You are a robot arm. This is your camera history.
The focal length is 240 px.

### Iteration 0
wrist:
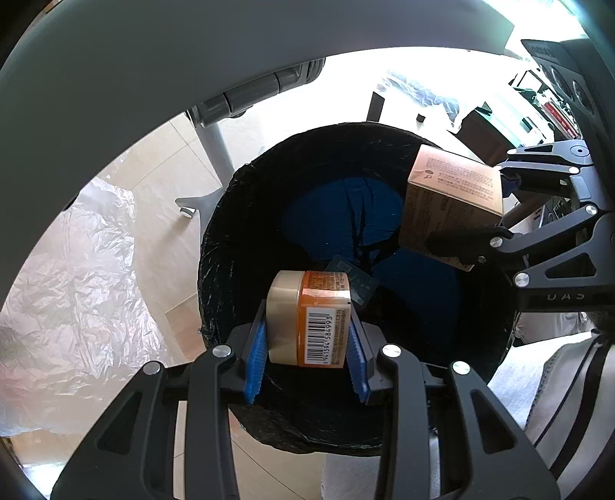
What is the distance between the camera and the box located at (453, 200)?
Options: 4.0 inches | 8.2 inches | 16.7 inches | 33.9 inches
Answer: 4.0 inches
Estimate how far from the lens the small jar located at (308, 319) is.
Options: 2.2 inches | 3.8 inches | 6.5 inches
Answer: 3.8 inches
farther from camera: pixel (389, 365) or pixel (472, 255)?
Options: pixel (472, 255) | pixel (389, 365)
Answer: pixel (472, 255)

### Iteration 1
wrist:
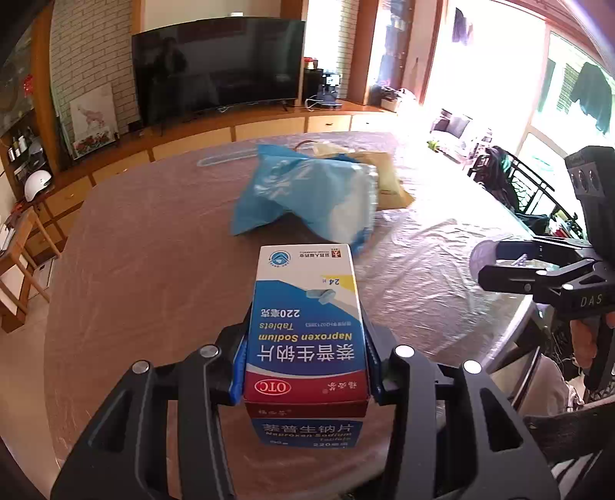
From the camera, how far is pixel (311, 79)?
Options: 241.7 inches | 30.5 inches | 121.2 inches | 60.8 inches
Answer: 60.8 inches

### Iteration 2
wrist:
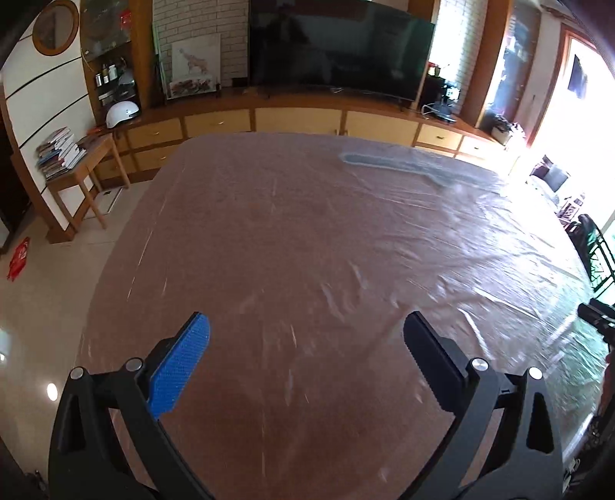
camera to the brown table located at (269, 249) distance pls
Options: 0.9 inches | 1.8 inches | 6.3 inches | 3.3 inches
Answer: 6.3 inches
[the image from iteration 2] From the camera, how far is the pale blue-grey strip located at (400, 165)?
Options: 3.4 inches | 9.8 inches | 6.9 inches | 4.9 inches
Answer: 9.8 inches
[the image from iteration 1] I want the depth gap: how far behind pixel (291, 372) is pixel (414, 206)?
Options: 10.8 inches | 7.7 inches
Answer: 7.7 inches
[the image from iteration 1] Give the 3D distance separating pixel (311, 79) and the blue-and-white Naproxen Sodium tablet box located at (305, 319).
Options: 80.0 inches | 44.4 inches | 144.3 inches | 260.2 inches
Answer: 80.0 inches
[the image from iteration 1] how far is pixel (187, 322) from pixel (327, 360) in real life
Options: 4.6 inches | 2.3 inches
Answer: 4.6 inches
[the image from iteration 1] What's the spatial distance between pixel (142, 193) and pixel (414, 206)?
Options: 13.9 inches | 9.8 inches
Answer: 13.9 inches
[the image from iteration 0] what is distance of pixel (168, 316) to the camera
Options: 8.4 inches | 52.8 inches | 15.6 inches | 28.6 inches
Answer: 28.6 inches
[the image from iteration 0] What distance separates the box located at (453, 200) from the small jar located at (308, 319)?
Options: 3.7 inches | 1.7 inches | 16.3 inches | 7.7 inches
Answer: 3.7 inches
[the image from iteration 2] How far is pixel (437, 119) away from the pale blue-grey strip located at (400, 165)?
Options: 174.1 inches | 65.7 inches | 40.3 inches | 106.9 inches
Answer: 65.7 inches
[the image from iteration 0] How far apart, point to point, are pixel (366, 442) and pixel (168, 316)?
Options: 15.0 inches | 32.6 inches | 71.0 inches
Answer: 32.6 inches
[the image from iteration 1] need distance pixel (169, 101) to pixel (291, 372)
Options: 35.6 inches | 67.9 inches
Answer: 67.9 inches
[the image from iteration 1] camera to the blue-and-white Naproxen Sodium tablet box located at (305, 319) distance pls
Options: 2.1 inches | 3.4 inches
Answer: 3.4 inches
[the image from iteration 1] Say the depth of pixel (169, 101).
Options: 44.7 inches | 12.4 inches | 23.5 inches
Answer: 44.7 inches
